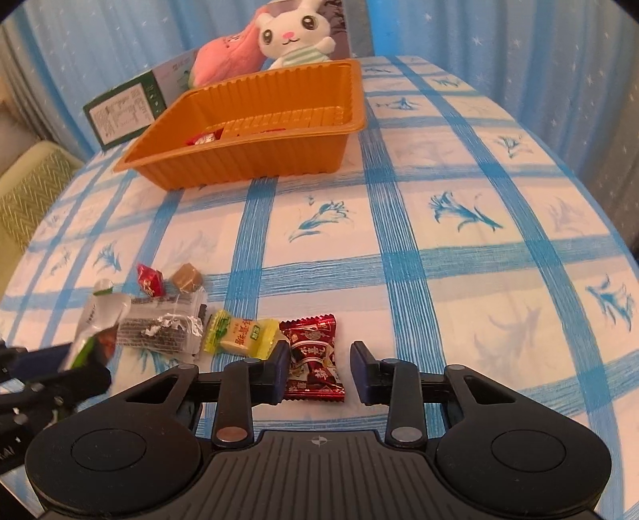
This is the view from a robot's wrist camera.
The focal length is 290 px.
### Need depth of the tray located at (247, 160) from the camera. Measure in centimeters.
27.0 centimetres

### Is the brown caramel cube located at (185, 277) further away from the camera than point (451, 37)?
nope

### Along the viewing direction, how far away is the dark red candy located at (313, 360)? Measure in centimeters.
16.1 centimetres

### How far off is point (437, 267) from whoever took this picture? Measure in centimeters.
20.2 centimetres

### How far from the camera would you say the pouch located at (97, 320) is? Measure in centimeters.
13.6 centimetres

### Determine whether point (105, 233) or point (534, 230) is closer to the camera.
point (534, 230)

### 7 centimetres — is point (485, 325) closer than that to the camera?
nope

